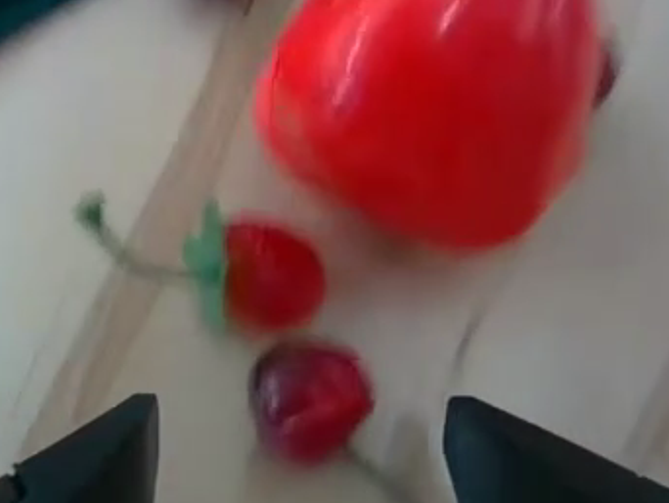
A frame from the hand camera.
When the big red glossy fruit at (429, 81) is spotted after the strawberry at (251, 269) during a straight side-to-side glance across the photo, toward which side, right or left, is the glance moving? right
To crop this photo so the strawberry at (251, 269) stays in but the big red glossy fruit at (429, 81) is cut off, which side should I trim from, right or left? right
